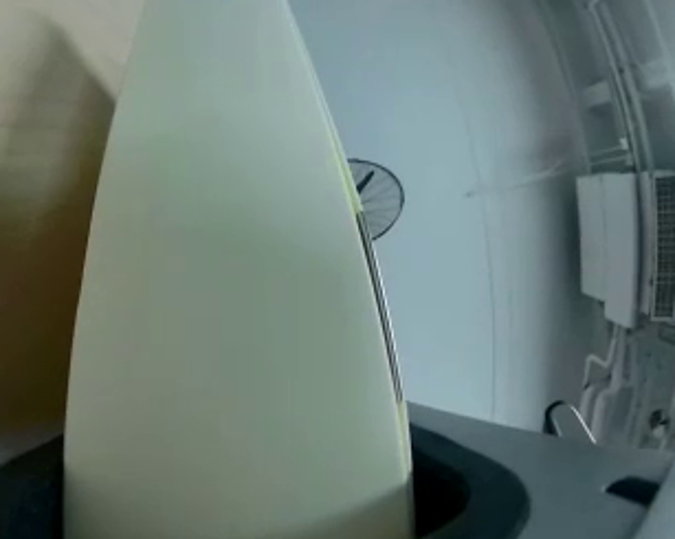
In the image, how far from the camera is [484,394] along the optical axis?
8.946 ft

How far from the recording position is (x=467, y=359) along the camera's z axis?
2636mm

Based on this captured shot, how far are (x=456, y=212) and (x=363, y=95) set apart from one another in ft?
3.313

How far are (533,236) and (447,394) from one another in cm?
134.2

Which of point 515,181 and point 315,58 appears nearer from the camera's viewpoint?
point 315,58

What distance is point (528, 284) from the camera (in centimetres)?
256.1

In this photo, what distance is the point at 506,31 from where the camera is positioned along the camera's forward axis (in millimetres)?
2114

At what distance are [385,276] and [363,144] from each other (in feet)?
2.997

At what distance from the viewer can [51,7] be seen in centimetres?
12.3

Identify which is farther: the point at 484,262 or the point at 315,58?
the point at 484,262

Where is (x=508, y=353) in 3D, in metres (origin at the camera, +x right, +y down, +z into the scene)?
(1.372, 0.658, 2.671)

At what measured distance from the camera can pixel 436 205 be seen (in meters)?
2.343

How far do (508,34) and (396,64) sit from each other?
3.067 feet

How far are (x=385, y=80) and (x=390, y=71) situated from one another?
0.071 metres

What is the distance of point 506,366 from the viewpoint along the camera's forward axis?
269.7 cm

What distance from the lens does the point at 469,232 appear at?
2414 millimetres

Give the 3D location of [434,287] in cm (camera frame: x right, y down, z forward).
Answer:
(69.2, 12.8, 247.7)

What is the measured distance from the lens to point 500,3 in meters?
2.062

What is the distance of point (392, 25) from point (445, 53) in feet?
1.348

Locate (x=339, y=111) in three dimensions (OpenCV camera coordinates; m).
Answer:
(0.056, -1.044, 2.114)
